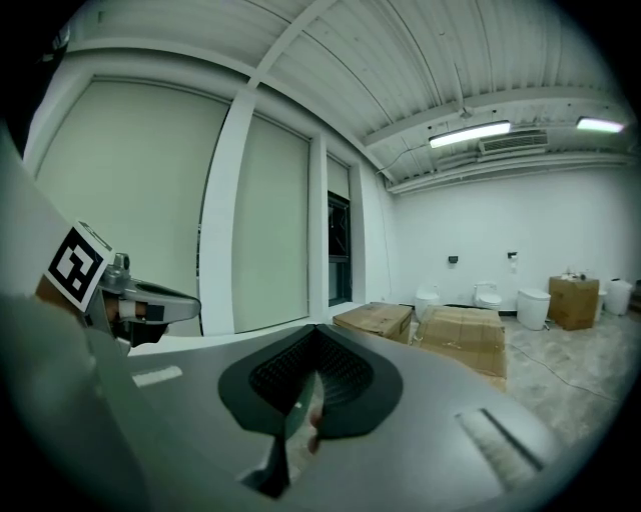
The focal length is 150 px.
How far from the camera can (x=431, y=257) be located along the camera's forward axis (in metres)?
2.38

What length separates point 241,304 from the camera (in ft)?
3.51

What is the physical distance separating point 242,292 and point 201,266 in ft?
1.29

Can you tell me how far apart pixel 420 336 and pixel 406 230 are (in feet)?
8.16

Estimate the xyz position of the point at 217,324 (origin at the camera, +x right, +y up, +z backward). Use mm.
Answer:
(-623, -442, -808)

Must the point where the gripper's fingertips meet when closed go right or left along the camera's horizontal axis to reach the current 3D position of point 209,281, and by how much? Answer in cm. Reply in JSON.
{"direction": "left", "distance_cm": 64.5}

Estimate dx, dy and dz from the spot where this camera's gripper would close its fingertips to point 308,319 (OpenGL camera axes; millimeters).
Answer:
(-71, -597, -1337)

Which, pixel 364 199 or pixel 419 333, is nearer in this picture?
pixel 419 333

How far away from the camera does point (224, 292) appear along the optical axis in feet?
2.83

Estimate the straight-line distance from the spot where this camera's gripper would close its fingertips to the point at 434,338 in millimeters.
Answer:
979

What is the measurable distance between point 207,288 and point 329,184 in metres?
1.74

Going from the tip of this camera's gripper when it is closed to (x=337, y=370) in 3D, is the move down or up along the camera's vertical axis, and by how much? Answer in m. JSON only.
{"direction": "down", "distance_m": 0.018}

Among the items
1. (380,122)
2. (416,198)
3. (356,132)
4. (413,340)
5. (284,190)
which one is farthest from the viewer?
(416,198)

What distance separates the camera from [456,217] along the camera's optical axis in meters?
2.08

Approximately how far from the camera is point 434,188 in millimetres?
2318

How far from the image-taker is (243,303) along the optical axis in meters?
1.08

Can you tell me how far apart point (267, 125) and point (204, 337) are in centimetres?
192.0

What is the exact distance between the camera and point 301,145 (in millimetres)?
1551

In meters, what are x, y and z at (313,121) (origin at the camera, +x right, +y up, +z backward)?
(-0.032, 1.559, -1.437)

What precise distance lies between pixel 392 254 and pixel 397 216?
0.89 m

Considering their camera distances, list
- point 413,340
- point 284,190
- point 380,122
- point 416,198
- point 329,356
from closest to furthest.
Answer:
point 329,356
point 413,340
point 284,190
point 380,122
point 416,198

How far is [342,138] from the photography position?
1778mm

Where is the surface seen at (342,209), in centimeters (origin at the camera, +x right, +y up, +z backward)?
(37.0, 66.4, -216.0)

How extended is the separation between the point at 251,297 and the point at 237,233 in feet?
1.69

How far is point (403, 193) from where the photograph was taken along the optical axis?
276.3 centimetres

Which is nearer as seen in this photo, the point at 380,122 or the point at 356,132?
the point at 380,122
